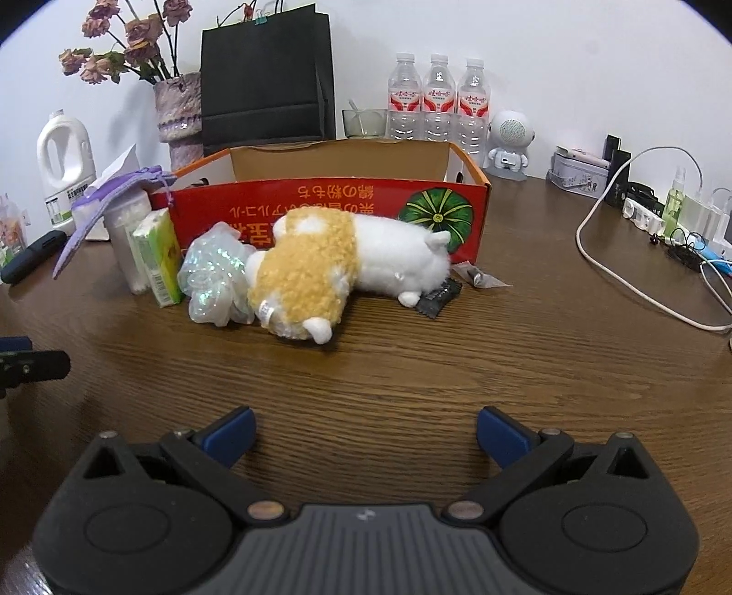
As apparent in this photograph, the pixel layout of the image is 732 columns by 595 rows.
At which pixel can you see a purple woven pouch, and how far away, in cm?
(105, 206), 18.7 cm

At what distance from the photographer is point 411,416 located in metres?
0.158

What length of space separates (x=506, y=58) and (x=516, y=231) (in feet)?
1.384

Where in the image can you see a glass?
(364, 124)

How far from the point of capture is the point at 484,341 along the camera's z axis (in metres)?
0.198

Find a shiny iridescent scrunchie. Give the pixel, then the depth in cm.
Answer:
[215,284], 18.3 cm

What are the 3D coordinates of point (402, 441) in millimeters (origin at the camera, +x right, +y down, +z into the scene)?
(16, 50, 147)

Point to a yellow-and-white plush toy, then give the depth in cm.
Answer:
(330, 270), 18.0 cm

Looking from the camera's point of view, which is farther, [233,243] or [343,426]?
[233,243]

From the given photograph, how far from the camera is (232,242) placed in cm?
18.9

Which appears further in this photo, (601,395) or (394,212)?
(394,212)

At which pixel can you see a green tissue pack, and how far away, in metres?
[158,256], 0.203 metres

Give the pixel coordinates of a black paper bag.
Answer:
(268,76)

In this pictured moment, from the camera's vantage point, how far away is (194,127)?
0.543m

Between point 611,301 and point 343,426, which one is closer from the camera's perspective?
point 343,426

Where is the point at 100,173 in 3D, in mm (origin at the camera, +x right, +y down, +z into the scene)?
(-835, -489, 730)

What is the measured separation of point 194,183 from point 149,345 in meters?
0.252

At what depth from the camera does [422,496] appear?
126mm

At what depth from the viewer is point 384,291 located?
0.725 feet

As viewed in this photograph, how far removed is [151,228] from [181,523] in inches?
8.42

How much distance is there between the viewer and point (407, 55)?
1.505ft

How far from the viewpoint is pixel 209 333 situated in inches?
8.11

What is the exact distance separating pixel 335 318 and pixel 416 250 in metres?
0.070
